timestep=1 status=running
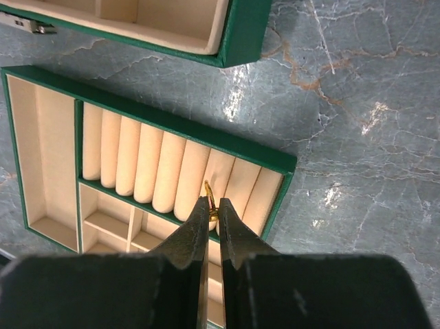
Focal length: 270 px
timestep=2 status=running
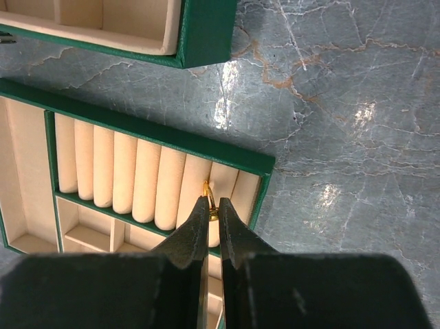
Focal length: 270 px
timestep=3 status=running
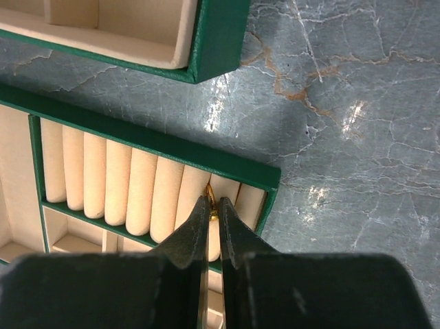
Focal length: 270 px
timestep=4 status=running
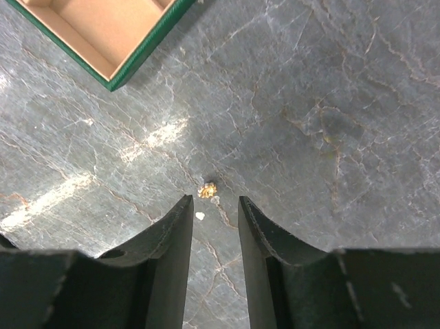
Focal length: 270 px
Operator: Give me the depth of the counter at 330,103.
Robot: 15.8 cm
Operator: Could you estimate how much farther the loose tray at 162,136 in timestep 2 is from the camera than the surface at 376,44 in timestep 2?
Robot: 3.4 cm
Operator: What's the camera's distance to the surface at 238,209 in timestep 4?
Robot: 16.0 cm
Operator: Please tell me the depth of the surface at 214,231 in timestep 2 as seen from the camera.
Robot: 16.7 cm
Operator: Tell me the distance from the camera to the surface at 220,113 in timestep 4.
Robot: 16.3 cm
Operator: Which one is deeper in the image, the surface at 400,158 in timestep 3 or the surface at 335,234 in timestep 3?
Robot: the surface at 335,234 in timestep 3
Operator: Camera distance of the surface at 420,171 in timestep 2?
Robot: 13.9 cm
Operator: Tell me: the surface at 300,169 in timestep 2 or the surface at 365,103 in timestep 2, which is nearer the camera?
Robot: the surface at 365,103 in timestep 2
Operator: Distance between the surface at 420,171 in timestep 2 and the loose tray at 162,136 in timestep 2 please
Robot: 14.1 cm
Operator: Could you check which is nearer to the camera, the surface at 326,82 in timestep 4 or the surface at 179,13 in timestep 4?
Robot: the surface at 179,13 in timestep 4
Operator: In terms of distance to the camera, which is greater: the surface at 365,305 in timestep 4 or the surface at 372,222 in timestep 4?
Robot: the surface at 372,222 in timestep 4
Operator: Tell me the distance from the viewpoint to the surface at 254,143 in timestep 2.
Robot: 16.1 cm
